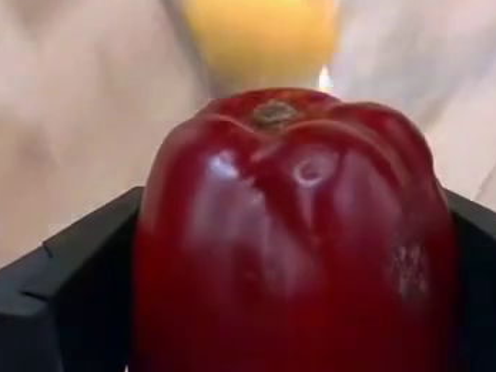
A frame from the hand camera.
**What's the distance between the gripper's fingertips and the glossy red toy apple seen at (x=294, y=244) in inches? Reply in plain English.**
From the fingertips, the distance to the glossy red toy apple seen at (x=294, y=244) comes to 1.7 inches.

